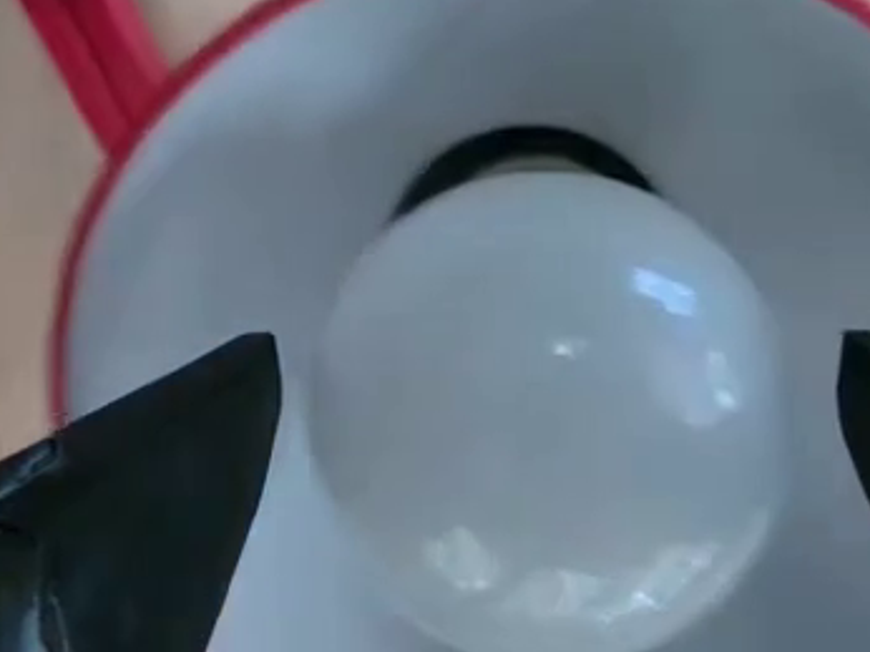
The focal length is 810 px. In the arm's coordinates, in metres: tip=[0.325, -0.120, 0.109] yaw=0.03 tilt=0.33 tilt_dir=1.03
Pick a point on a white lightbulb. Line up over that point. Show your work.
White lightbulb: at (544, 399)
Where the gripper would land: (562, 364)
Gap right in the image ≈ -0.007 m
Gap up in the image ≈ 0.001 m
Image right, in the arm's axes = (cos(yaw), sin(yaw)) = (cos(0.03), sin(0.03)) = (1.000, 0.030)
Image up, in the arm's axes = (-sin(yaw), cos(yaw)) = (-0.030, 1.000)
Move = gap right * image right + gap up * image up = -0.007 * (1.000, 0.030) + 0.001 * (-0.030, 1.000) = (-0.007, 0.001) m
New position = tip + move = (0.325, -0.120) + (-0.007, 0.001) = (0.318, -0.119) m
Length of the move = sqrt((-0.007)^2 + 0.001^2) = 0.007 m
Lined up before the move (within 0.02 m)? 0.007 < 0.02, so yes
